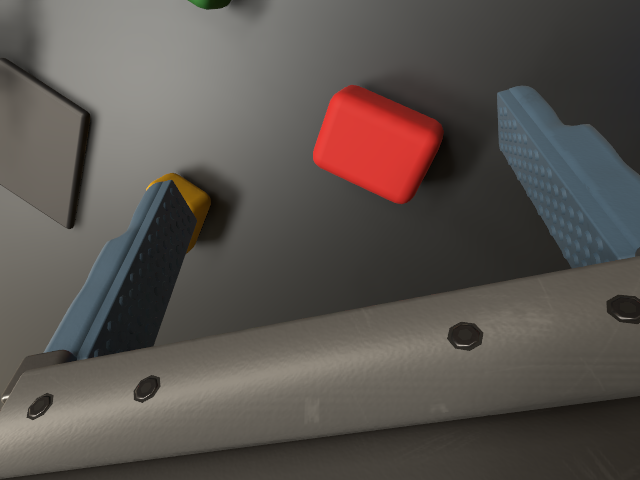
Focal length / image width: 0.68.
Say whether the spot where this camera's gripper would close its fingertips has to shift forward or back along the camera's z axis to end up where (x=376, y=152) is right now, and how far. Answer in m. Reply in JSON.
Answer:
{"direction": "forward", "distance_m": 0.077}

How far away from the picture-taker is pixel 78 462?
6.5 cm

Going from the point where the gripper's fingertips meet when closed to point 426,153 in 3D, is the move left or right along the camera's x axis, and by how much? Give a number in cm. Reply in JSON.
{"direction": "right", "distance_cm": 5.0}

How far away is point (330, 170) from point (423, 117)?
57 mm

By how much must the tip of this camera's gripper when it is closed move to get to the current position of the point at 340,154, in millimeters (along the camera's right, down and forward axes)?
(7, -19, 84)

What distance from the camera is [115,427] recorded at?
68 millimetres

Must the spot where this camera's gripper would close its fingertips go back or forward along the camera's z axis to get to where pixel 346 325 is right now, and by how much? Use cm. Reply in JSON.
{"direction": "back", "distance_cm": 8.3}

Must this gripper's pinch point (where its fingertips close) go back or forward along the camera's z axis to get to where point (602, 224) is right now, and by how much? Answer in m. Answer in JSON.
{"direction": "back", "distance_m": 0.067}

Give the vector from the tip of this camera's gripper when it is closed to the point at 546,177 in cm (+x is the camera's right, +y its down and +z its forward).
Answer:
(5.0, 1.2, -4.7)

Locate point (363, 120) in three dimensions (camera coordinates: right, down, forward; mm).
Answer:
(22, -61, 223)

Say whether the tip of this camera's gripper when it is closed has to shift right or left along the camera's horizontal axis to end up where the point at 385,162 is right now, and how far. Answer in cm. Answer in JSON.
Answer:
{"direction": "right", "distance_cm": 3.1}

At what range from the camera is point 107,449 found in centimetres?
6.5

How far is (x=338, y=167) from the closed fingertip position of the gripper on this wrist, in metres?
0.090

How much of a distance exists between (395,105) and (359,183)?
0.045 meters

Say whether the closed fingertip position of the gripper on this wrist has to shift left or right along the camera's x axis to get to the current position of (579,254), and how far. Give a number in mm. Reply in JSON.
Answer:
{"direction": "right", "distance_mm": 53}

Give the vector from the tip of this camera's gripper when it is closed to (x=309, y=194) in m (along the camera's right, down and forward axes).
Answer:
(-0.011, -0.004, 0.143)

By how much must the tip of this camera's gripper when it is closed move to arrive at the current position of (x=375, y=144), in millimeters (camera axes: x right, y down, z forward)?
(25, -23, 75)

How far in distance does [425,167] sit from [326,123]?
57mm

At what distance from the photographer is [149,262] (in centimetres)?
13.2

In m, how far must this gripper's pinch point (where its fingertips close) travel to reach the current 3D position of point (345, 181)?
0.130
